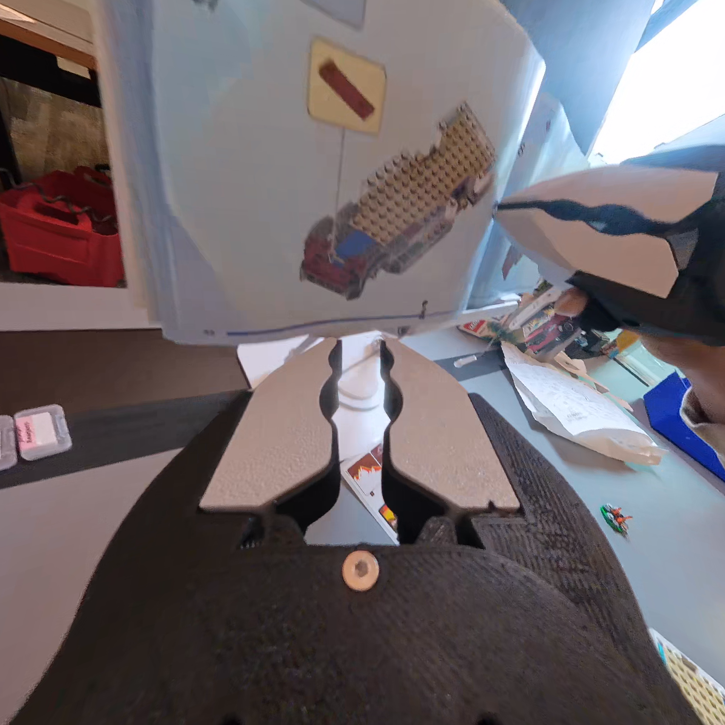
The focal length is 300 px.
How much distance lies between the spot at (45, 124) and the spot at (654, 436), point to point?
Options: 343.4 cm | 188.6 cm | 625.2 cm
343.4 cm
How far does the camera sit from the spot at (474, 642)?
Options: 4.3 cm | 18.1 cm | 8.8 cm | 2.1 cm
4.3 cm
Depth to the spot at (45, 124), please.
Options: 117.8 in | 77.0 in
77.0 in
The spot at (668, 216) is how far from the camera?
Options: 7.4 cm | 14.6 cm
14.6 cm
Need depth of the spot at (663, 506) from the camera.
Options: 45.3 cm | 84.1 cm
45.3 cm
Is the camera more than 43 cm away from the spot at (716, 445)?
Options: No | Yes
No
